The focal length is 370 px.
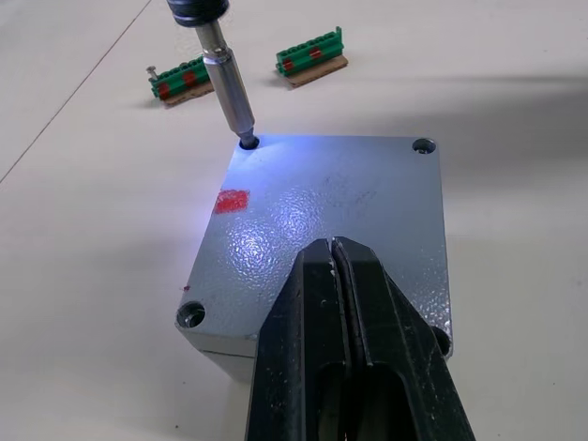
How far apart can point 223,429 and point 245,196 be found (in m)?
0.078

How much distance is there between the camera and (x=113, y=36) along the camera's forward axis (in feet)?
0.941

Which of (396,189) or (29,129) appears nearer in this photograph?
(396,189)

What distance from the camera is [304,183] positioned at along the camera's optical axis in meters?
0.120

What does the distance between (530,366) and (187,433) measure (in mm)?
118

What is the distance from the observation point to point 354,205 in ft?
0.372

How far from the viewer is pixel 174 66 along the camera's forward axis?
0.839ft

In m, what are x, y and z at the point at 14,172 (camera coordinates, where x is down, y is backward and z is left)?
(-0.028, -0.211, 0.164)

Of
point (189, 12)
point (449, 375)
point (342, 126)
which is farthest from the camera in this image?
point (342, 126)

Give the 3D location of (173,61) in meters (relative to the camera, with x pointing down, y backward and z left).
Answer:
(-0.114, -0.259, 0.086)

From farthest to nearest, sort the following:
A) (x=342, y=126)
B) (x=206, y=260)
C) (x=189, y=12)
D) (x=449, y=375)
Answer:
(x=342, y=126)
(x=206, y=260)
(x=189, y=12)
(x=449, y=375)

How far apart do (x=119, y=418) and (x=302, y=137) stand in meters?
0.119

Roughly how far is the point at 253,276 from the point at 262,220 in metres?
0.019

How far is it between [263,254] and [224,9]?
0.066m

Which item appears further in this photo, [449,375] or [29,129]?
[29,129]

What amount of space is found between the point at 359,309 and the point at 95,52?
30.3 cm

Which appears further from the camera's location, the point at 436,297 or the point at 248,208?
the point at 248,208

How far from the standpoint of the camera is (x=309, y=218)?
0.367 feet

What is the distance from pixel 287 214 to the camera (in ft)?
0.372

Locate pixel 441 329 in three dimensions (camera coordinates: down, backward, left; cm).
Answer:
(2.5, -8.4, -3.4)

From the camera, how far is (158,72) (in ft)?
0.830

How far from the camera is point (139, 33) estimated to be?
11.44 inches

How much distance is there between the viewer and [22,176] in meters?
0.208
